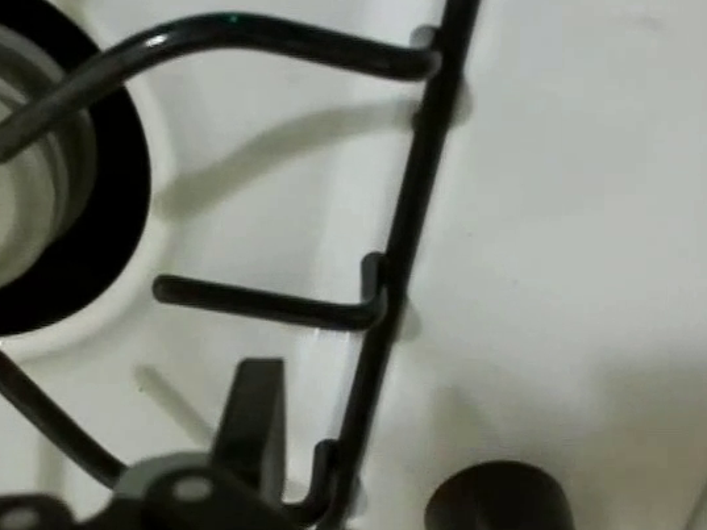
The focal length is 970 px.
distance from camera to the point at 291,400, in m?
0.281m

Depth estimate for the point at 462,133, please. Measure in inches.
9.7in

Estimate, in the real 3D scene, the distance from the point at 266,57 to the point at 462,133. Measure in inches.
2.1in

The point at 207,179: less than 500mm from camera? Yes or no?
yes

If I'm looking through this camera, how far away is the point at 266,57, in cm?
23.8cm

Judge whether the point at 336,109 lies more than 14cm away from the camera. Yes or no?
yes

